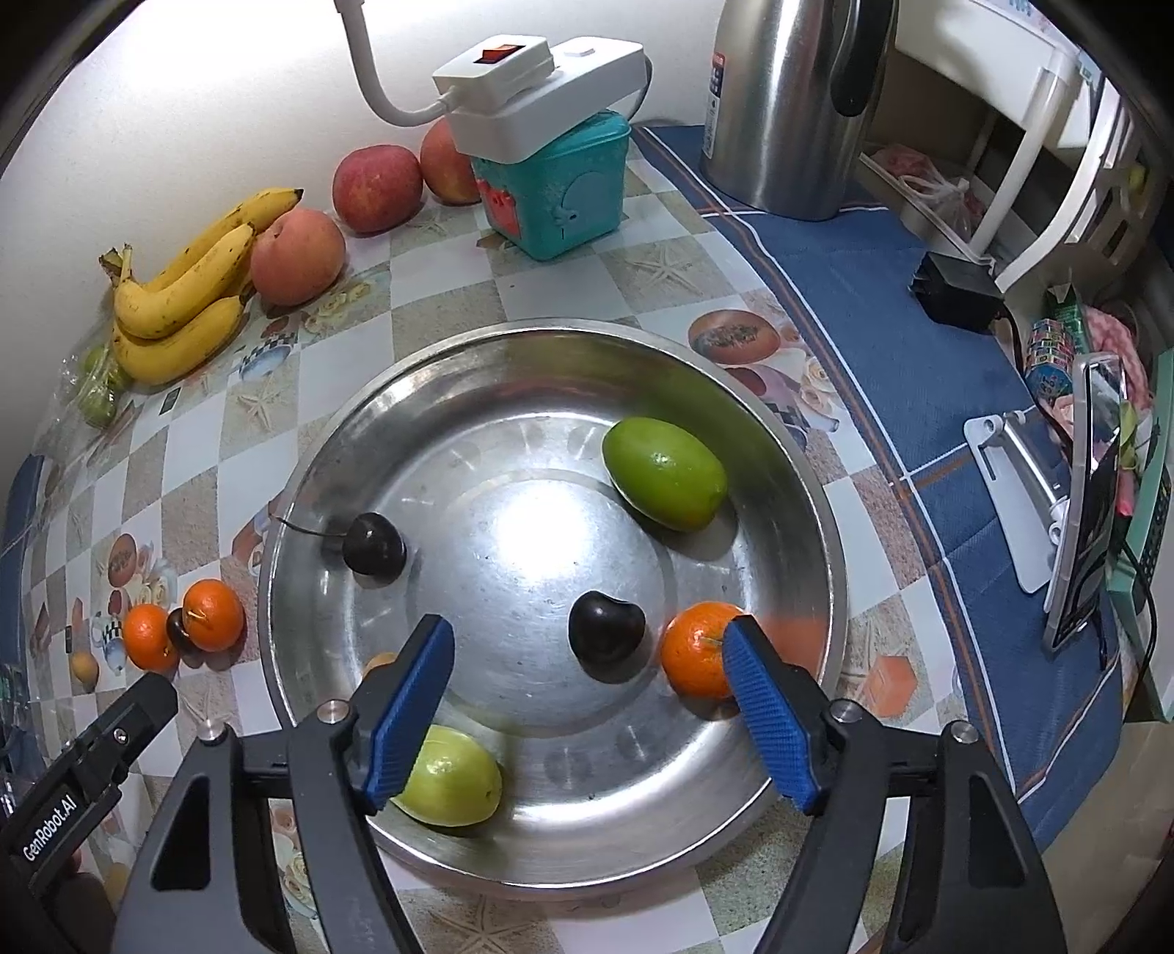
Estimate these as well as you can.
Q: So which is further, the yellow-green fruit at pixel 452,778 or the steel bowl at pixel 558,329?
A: The steel bowl.
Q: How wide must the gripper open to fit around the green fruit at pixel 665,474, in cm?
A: 3.7 cm.
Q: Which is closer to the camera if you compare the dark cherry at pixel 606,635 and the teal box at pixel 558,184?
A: The dark cherry.
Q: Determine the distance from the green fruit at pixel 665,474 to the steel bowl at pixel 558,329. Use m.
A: 0.084 m.
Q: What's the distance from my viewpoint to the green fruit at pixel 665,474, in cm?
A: 16.8 cm.
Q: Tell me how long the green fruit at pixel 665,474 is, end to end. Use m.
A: 0.055 m.
